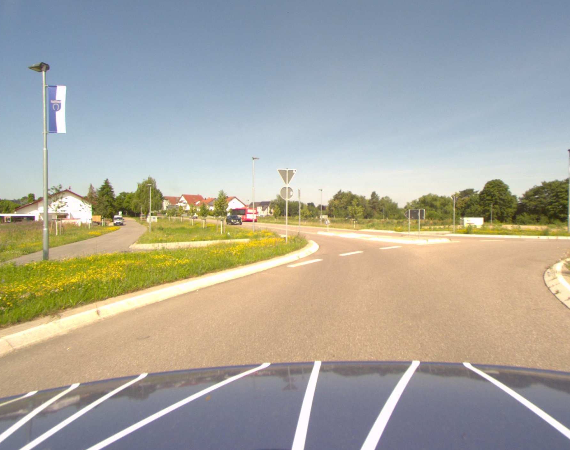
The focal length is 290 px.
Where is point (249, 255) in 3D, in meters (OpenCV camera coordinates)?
(-1.01, 0.95, 9.33)

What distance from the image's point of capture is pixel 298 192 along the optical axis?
16.8m

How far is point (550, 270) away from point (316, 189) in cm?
3345

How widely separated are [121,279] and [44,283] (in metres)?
1.37

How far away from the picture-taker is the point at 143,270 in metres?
7.63

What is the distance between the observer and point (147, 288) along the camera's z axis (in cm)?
612

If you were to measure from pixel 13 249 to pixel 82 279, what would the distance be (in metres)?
14.6

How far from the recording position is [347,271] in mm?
8207

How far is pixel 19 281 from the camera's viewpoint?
269 inches

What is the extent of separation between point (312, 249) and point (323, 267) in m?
3.87

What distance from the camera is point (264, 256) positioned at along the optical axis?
31.8 ft

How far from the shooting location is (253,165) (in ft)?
82.4

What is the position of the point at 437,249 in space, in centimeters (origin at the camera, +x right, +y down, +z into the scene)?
(703, 114, 1255)

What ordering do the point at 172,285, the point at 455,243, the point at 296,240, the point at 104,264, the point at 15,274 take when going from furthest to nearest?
1. the point at 455,243
2. the point at 296,240
3. the point at 104,264
4. the point at 15,274
5. the point at 172,285

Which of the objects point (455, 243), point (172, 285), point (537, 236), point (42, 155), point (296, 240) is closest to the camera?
point (172, 285)

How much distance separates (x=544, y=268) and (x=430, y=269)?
10.5 ft

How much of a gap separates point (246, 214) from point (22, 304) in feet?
192

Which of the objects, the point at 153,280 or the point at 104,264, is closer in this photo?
the point at 153,280

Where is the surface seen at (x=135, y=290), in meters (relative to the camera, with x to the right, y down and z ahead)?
(-2.86, 1.26, 6.13)

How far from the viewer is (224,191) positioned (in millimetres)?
29088

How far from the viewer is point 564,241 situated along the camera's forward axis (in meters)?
15.3

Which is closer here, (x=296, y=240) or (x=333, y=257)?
(x=333, y=257)

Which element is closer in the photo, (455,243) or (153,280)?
(153,280)
